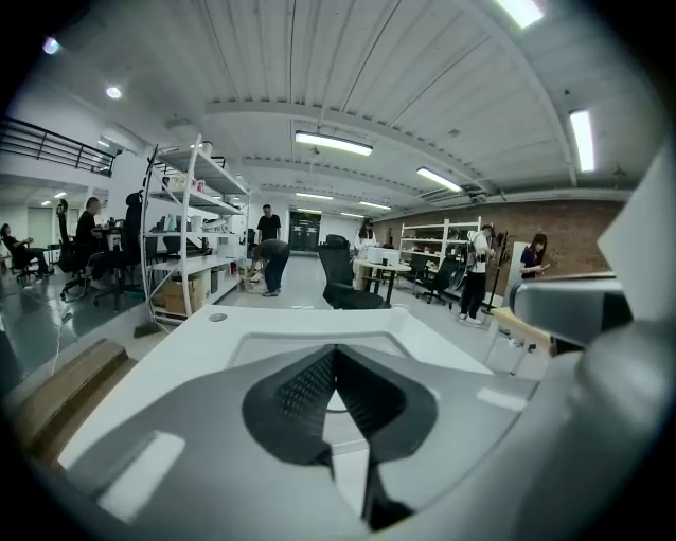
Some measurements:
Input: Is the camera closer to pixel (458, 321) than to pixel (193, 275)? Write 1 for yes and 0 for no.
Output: 0
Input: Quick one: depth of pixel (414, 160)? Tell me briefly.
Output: 6.4 ft, roughly.
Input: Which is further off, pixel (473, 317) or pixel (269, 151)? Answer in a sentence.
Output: Pixel (269, 151) is farther.
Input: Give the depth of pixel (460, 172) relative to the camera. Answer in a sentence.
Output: It's 5.5 ft away.
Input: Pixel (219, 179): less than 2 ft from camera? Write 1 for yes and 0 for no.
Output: 0
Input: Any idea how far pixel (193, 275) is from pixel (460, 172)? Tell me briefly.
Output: Straight line: 10.8 ft.
